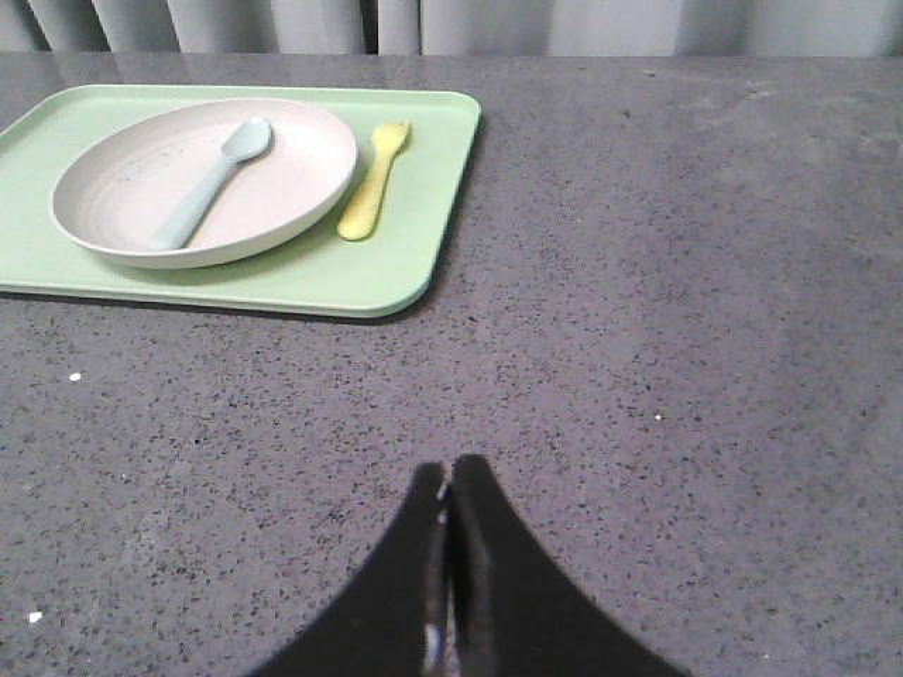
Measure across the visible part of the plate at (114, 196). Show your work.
Actual span ≈ 19.2 cm
Opposite edges: (53, 215), (356, 154)
Span in pixels = sqrt((356 - 53)^2 + (215 - 154)^2) = 309 px
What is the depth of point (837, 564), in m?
0.266
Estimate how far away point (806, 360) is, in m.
0.343
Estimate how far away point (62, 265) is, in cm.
43.4
